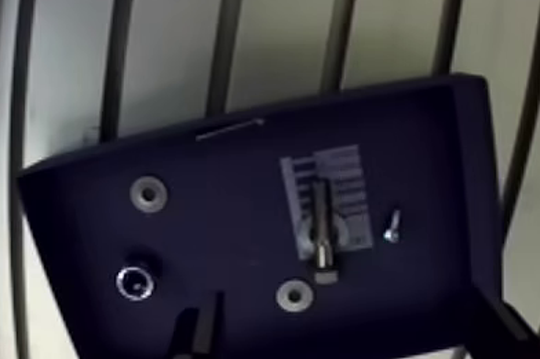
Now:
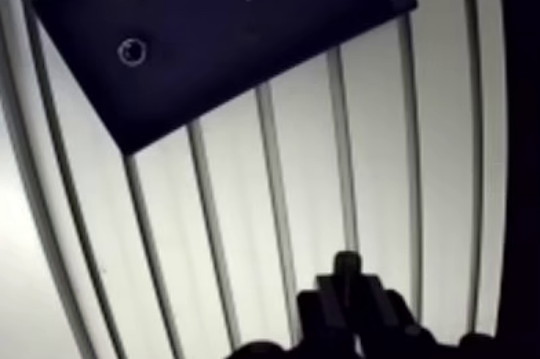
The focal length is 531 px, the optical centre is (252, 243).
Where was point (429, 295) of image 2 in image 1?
out of view
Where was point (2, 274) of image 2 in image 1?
out of view
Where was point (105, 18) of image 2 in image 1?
[112, 226]
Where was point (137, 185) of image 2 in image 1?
out of view
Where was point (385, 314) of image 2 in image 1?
on the gripper
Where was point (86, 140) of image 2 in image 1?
[55, 347]
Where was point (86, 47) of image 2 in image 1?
[78, 254]
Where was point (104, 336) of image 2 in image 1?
out of view
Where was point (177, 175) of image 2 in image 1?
out of view
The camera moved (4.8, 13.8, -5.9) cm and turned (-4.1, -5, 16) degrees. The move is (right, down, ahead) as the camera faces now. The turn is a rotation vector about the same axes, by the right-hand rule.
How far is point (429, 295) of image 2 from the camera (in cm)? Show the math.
Same point in image 1: out of view, so can't triangulate
Estimated depth ≈ 40.4 cm
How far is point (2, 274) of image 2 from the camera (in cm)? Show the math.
Same point in image 1: out of view, so can't triangulate
Estimated depth ≈ 39.0 cm
